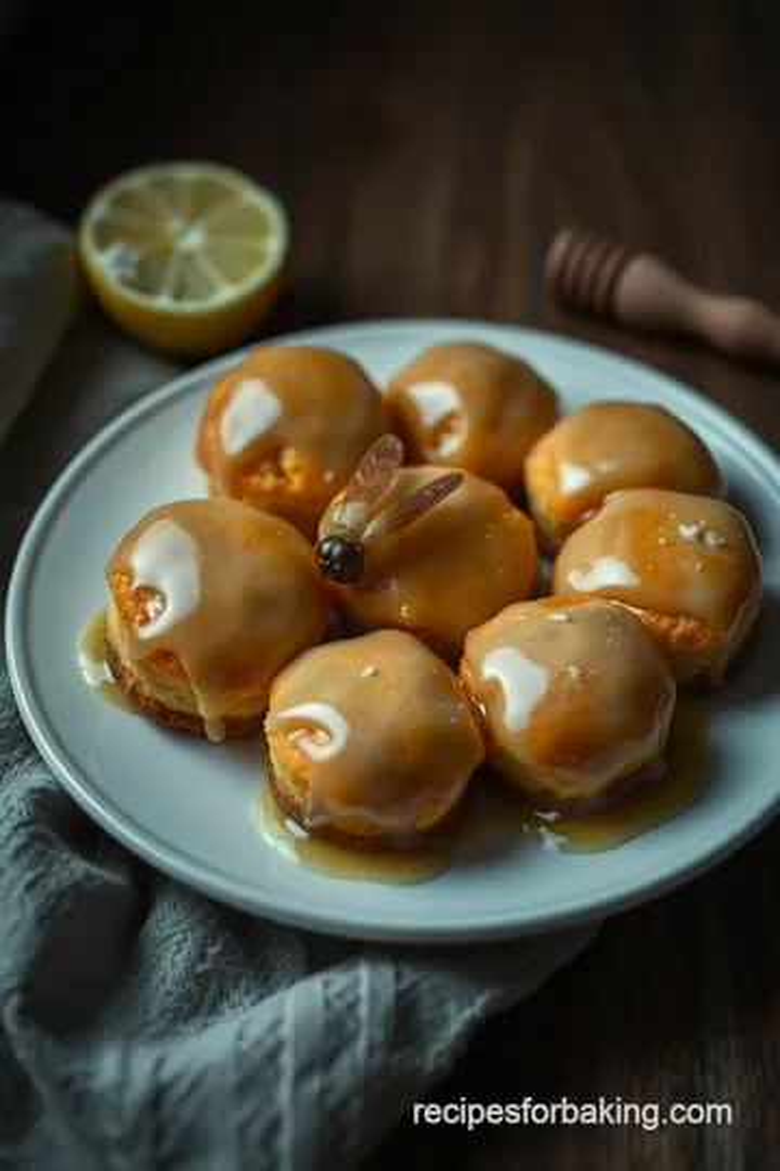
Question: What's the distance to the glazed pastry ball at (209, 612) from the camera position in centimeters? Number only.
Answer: 57.4

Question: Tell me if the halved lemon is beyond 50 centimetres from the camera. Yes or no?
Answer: yes

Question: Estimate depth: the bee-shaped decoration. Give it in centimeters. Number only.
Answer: 59.3

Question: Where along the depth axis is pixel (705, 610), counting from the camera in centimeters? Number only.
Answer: 58.5

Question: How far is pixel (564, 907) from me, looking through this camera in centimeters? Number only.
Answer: 54.7

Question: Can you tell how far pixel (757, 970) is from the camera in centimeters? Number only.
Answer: 57.1

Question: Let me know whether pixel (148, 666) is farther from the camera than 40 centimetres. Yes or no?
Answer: yes

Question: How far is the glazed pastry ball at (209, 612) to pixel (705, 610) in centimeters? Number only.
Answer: 12.4

